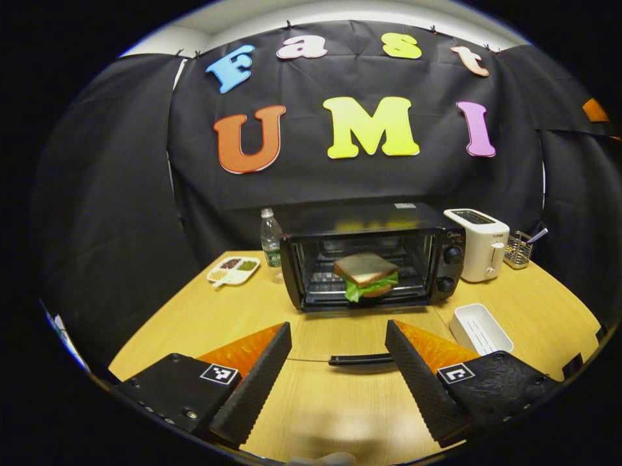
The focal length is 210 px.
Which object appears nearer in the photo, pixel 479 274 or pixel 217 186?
pixel 479 274

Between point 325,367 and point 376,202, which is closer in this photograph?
point 325,367

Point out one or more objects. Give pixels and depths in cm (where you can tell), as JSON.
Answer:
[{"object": "white tray", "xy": [479, 327], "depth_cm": 23.9}, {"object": "black electric oven", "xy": [376, 224], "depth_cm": 34.5}, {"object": "divided snack dish", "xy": [233, 268], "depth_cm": 58.2}, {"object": "wooden table", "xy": [200, 317], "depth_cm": 40.2}, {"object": "white toaster", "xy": [479, 243], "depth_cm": 33.6}, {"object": "small wire holder", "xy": [519, 249]}]

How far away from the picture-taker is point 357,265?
0.40 meters

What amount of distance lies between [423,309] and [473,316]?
109 millimetres

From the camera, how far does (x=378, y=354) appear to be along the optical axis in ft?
0.82

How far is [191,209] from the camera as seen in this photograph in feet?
2.57

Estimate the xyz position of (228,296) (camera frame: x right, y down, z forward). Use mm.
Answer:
(-218, 181, 484)

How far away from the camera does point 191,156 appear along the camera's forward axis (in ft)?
2.31

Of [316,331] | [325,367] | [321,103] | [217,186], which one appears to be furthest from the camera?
[217,186]

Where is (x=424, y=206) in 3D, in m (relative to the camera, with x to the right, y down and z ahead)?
(0.262, -0.072, 0.425)

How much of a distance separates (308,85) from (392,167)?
488mm

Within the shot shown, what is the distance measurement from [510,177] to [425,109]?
19.39 inches

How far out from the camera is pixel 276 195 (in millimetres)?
723

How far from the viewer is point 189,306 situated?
442 millimetres

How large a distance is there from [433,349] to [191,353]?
0.42 meters

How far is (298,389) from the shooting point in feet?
0.73

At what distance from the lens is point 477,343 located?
20.5 cm
